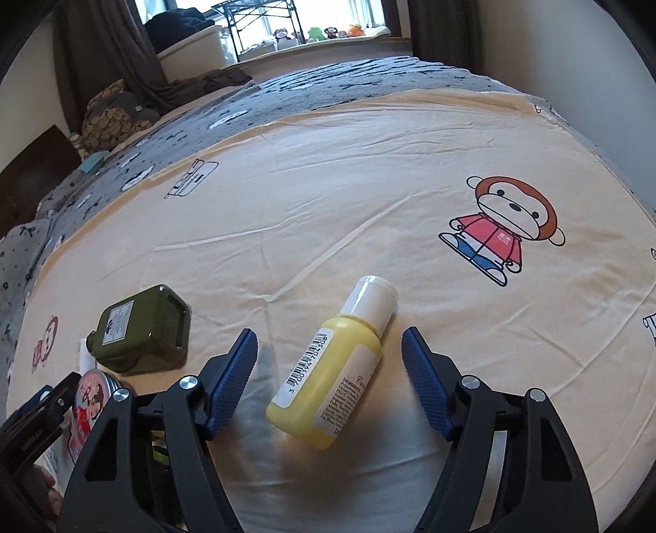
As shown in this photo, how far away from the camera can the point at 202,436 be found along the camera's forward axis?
0.057 metres

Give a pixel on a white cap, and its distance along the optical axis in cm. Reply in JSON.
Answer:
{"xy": [370, 302], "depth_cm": 11.4}

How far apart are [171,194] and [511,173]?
390mm

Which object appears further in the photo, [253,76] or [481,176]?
[253,76]

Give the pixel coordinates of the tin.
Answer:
(92, 400)

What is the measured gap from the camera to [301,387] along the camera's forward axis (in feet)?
0.289

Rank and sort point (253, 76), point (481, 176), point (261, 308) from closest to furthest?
point (261, 308), point (481, 176), point (253, 76)

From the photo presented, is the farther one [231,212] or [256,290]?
[231,212]

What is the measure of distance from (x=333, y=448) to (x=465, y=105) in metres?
0.437

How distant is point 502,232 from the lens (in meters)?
0.143

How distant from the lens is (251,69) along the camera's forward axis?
1.021 metres

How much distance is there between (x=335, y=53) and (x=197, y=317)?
1509 millimetres

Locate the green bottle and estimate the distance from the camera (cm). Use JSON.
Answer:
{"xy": [144, 332], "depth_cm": 11.3}

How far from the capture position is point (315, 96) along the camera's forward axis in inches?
15.41

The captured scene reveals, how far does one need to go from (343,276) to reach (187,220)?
0.591 ft

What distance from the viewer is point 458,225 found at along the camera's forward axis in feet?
0.507

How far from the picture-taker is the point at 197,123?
503 millimetres

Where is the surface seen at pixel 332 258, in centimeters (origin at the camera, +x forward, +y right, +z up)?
(15.8, 0.3, 0.7)

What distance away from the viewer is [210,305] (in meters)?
0.155

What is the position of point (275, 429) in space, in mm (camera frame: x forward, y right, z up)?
(102, -25, -77)

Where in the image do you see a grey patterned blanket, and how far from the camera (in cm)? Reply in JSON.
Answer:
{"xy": [328, 82], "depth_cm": 46.1}
